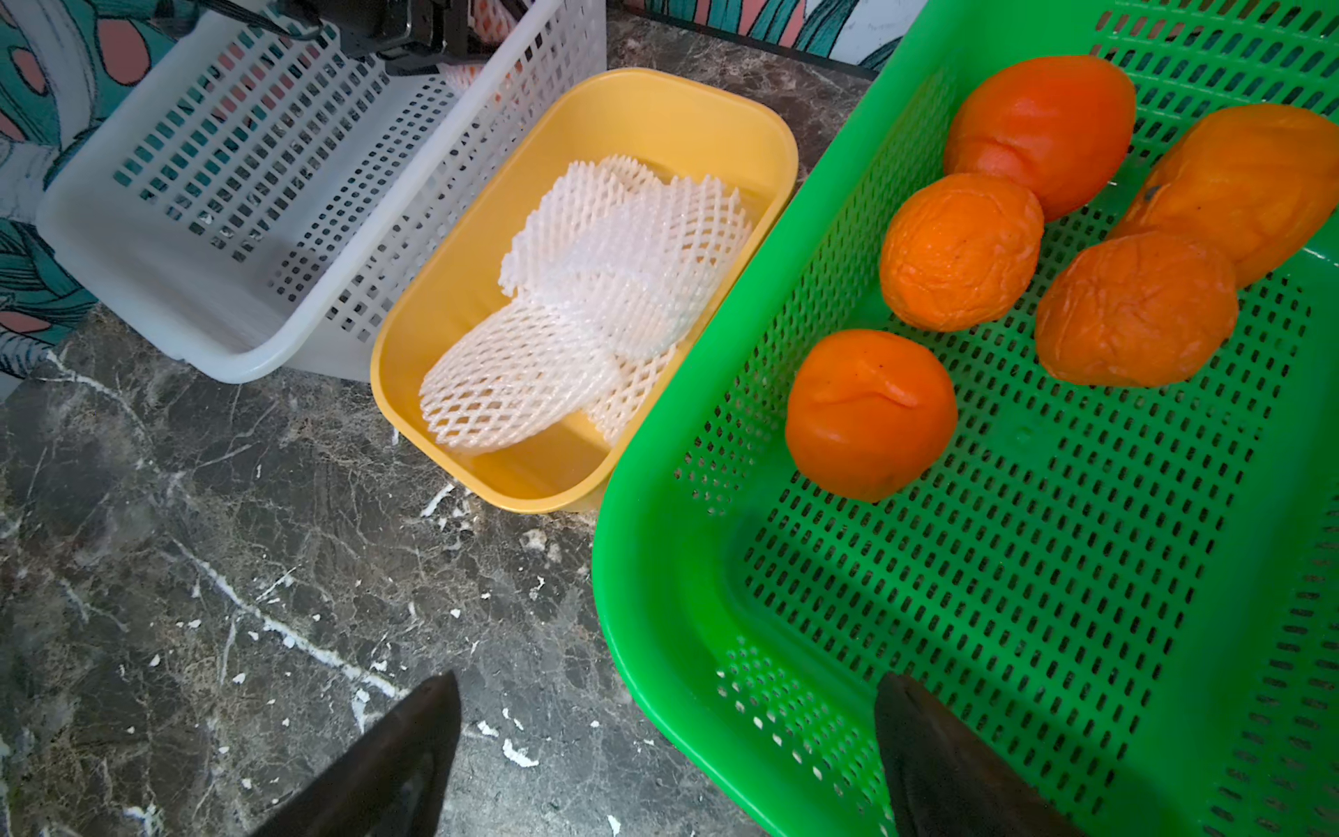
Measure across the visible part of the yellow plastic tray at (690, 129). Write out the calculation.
True span ≈ 24.4 cm
Edge pixels: (452, 475), (697, 83)
Span in the image = √((697 − 452)² + (475 − 83)²) = 462 px
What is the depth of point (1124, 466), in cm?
22.4
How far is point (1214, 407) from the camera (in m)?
0.22
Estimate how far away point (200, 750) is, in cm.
27.7
